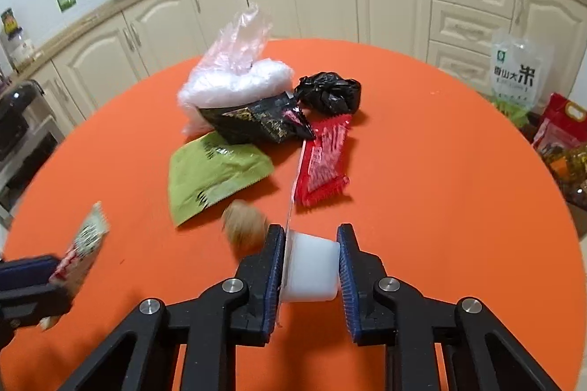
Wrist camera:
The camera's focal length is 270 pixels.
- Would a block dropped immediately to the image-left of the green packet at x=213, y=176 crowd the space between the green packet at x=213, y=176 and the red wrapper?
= no
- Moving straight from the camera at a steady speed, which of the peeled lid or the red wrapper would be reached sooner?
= the peeled lid
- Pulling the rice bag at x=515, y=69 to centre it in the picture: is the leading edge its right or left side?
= left
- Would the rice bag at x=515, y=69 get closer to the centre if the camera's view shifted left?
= no
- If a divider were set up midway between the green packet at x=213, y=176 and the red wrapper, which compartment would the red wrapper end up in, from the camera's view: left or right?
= right
